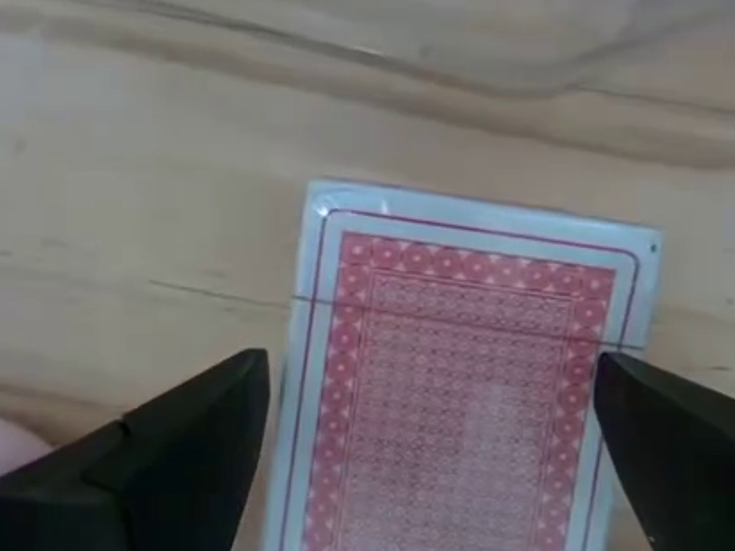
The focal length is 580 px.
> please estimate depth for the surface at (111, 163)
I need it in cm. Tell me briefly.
It's about 12.0 cm away.
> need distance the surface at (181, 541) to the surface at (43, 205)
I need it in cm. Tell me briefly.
Around 8.1 cm.
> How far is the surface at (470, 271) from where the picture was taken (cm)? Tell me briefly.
Estimated at 10.6 cm.
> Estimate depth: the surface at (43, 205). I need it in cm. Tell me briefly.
Close to 12.2 cm.
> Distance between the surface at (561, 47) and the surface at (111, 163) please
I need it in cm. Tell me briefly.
About 9.3 cm apart.
